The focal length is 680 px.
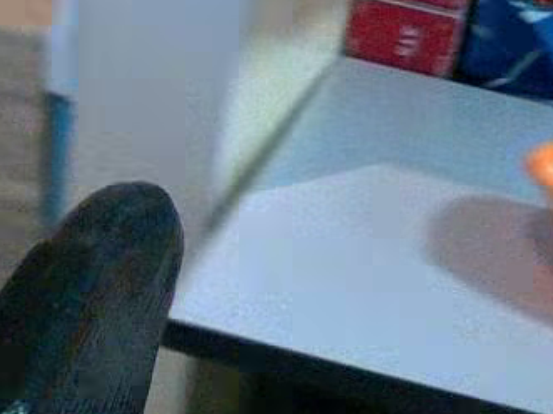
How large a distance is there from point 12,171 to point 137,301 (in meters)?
0.39

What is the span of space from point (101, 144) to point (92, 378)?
0.37m

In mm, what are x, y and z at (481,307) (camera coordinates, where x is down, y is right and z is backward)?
(55, 111, -360)

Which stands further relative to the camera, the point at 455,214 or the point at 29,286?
the point at 455,214

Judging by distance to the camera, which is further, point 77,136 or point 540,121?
point 540,121

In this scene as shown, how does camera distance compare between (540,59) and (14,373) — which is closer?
(14,373)

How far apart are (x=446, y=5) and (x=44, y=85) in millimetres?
652

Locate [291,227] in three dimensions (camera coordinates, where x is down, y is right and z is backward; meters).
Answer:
(0.012, 0.010, -0.403)

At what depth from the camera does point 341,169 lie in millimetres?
515

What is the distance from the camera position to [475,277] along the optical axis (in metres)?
0.39

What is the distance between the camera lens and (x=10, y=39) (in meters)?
0.41

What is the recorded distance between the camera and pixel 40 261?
2.99 inches

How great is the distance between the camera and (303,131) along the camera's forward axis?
584 mm

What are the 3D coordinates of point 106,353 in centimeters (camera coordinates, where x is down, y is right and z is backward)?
(1.5, -1.7, -7.4)

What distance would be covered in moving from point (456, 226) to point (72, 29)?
27.5cm

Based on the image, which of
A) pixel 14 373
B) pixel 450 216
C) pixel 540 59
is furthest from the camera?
pixel 540 59

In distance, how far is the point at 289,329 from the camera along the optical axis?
1.013 ft

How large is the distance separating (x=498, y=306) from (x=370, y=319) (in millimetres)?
84

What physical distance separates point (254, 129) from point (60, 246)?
39.9 cm

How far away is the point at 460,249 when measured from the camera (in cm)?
42.3

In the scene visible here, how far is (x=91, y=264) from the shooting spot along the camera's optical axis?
0.08 metres

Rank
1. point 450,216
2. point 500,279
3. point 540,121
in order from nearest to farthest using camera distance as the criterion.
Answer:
point 500,279, point 450,216, point 540,121

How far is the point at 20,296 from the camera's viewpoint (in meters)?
0.07
